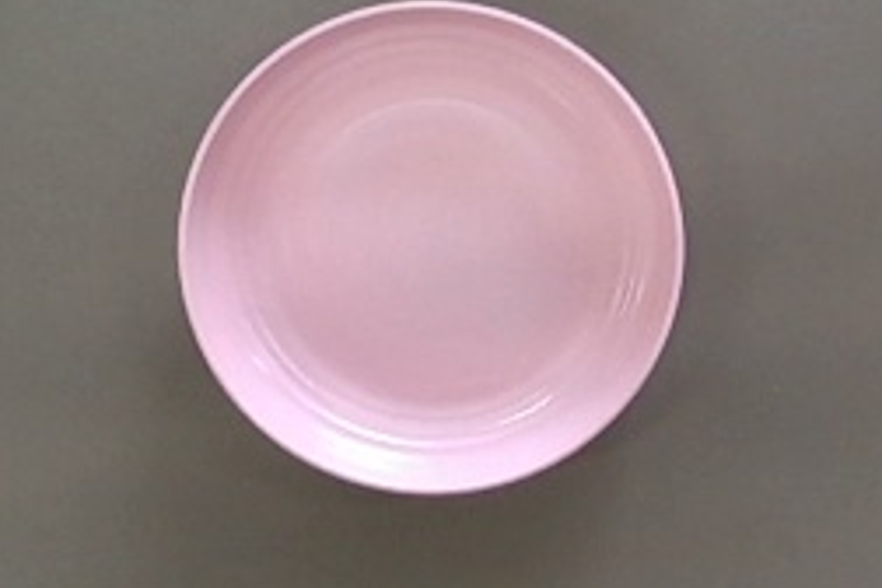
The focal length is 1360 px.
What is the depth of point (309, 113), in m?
0.543
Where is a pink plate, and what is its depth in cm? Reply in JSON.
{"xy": [432, 250], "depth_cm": 55.5}
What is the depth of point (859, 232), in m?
0.559
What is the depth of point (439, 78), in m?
0.543
